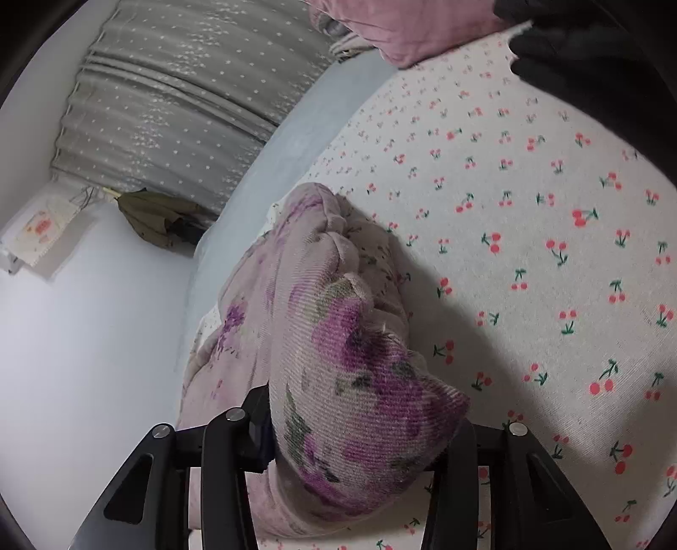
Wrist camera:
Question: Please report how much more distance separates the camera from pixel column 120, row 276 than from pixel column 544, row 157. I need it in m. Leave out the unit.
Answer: 1.50

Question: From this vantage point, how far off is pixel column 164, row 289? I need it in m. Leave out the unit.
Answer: 1.91

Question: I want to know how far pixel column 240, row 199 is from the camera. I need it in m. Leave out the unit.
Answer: 1.00

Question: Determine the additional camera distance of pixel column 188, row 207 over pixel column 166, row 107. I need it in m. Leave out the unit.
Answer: 0.66

